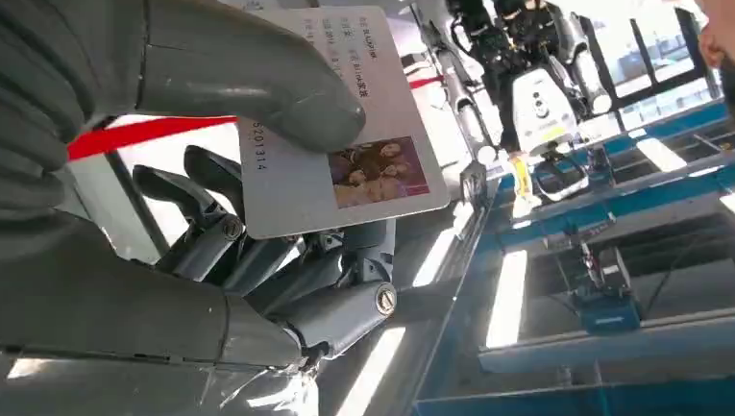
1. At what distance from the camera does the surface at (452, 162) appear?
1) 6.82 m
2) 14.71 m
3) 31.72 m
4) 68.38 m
1)
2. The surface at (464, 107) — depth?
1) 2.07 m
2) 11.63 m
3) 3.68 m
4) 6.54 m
1)
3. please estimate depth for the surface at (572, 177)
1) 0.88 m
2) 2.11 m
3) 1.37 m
2)
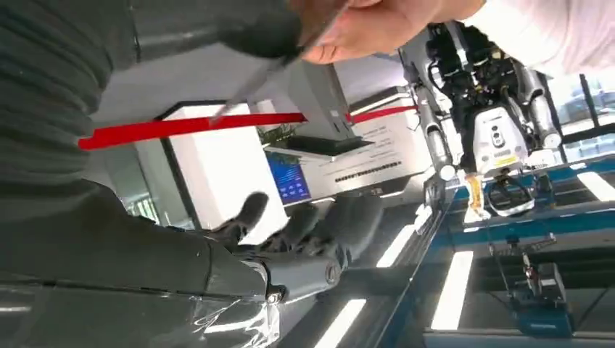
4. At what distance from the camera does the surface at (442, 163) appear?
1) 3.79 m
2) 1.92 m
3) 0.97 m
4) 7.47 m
2)
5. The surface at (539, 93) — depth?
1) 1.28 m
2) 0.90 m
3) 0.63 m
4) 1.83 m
4)
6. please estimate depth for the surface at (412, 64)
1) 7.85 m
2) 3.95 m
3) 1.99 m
3)
